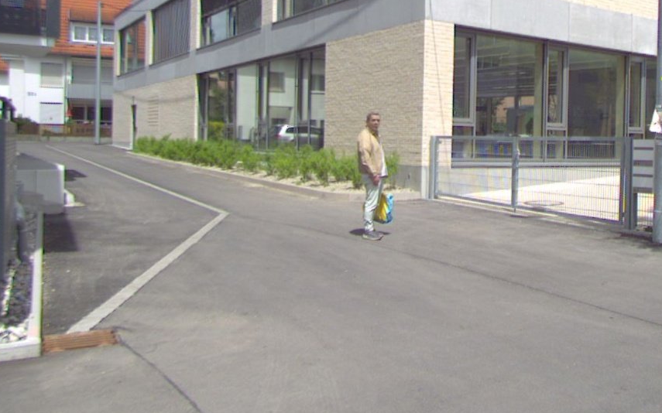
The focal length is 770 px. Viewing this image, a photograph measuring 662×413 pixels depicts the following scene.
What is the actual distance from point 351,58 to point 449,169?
4415 mm

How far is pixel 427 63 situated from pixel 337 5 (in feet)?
15.0

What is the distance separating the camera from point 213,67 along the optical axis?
2913 centimetres

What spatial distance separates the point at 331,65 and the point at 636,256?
484 inches

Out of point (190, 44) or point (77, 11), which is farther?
point (77, 11)

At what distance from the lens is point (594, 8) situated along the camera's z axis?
60.2ft

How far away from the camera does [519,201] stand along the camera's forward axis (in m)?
13.3

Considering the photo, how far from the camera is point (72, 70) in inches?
2282

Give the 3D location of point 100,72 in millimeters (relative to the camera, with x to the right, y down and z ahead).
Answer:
(-16807, -9635, 58552)

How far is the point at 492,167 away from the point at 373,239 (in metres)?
7.31

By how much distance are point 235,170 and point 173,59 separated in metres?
14.2

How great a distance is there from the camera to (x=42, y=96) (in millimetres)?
56876

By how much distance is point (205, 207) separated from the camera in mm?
14518

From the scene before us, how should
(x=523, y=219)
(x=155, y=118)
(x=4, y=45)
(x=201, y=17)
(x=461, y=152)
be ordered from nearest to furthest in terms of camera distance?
(x=523, y=219) → (x=461, y=152) → (x=4, y=45) → (x=201, y=17) → (x=155, y=118)

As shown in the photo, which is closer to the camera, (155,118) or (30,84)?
(155,118)

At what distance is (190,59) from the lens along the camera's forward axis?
104 ft

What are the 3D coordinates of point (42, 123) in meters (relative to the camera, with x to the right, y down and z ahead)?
(-18.97, -5.46, 53.77)

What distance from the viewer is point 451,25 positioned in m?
15.8

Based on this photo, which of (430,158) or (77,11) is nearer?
(430,158)

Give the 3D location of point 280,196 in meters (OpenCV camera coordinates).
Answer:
(-1.01, -0.23, 16.27)

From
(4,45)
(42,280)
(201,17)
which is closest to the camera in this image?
(42,280)

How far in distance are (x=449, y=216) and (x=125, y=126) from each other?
1361 inches

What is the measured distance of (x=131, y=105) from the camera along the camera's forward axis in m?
43.0
